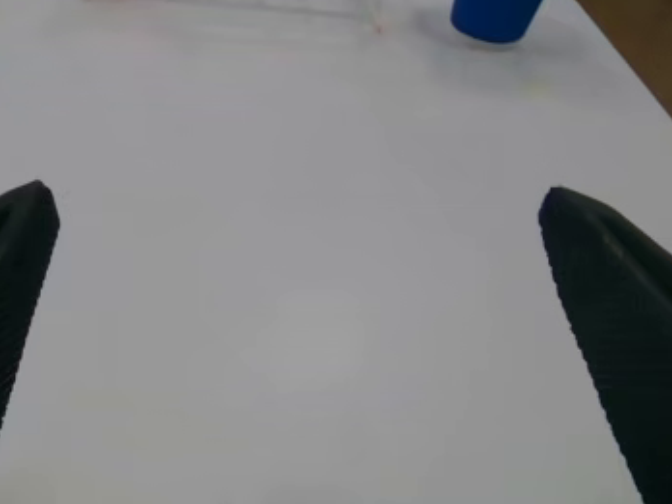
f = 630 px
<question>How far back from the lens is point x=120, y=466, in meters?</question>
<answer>It's about 0.224 meters away.</answer>
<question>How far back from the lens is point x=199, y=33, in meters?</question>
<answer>It's about 0.456 meters away.</answer>
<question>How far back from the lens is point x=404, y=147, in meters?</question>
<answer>It's about 0.393 meters away.</answer>
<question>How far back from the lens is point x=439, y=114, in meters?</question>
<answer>It's about 0.426 meters away.</answer>
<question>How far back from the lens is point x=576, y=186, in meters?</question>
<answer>It's about 0.392 meters away.</answer>
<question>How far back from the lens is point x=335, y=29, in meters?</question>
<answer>It's about 0.492 meters away.</answer>
